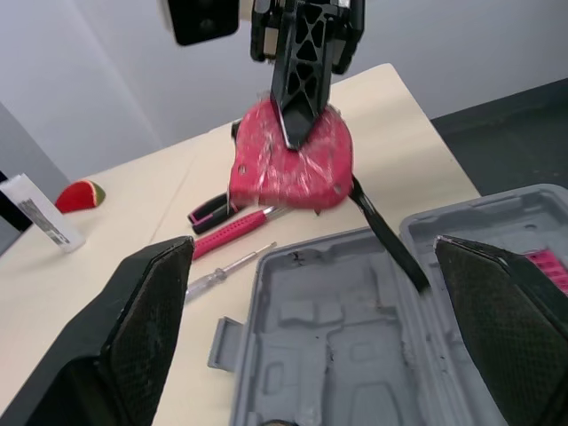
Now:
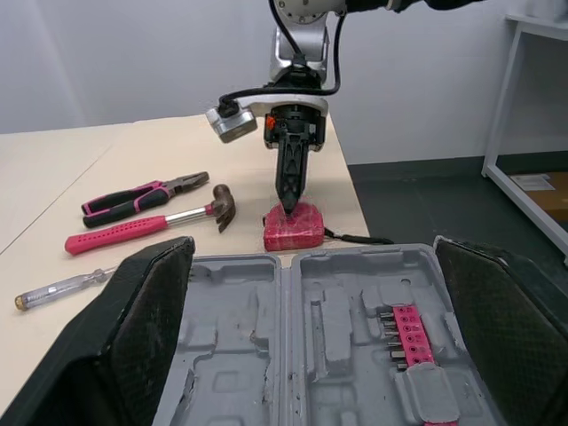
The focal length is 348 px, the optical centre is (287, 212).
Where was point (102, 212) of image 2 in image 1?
[206, 218]
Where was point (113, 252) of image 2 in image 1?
[226, 251]
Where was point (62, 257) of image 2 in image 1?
hidden
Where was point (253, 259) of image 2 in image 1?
[359, 233]
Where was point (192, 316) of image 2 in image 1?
[313, 296]
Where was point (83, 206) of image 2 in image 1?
[189, 216]
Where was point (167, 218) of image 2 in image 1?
[265, 212]
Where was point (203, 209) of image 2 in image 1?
hidden
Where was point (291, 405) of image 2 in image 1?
[436, 365]
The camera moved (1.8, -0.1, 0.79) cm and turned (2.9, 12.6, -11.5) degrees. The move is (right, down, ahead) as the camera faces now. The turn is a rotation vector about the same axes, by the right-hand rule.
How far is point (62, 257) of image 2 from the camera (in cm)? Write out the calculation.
In image 1: hidden, so can't triangulate
Depth ≈ 35.4 cm
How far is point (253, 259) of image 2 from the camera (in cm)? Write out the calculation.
In image 1: (359, 233)
Lens distortion: small
Without the rotation = (359, 233) rotated by (-2.9, -12.6, 11.5) degrees = (275, 256)
Parallax in x = 275 - 253 = 22 px
Pixels from centre = 275 - 287 = -12 px
Depth = (focal length × move right - pixels from centre × move ahead) / parallax = (348 × 1.8 - (-12) × 0.79) / 22 = (626.4 - (-9.48)) / 22 = 635.88 / 22 = 28.9 cm
